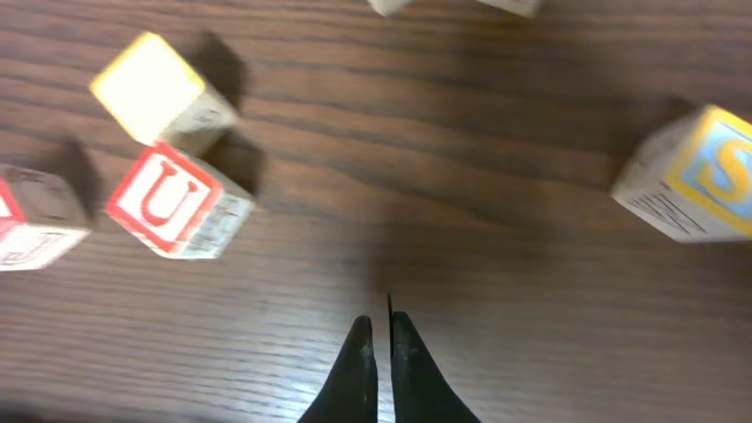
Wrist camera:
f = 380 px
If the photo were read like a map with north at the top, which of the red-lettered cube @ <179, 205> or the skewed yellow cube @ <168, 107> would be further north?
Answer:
the skewed yellow cube
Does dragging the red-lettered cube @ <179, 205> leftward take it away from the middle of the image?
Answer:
yes
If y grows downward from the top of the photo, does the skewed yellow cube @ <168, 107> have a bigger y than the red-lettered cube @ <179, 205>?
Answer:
no
